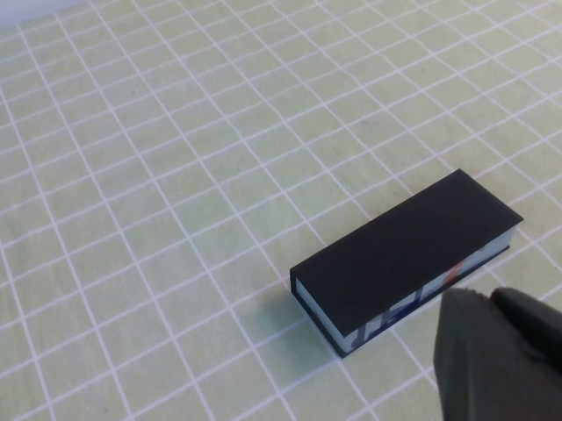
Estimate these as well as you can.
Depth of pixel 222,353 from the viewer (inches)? 15.6
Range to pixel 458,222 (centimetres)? 39.6
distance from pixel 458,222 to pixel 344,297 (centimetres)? 10.6
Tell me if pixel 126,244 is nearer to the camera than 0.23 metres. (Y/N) N
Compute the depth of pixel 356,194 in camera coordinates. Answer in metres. 0.476
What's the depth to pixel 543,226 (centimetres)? 44.0
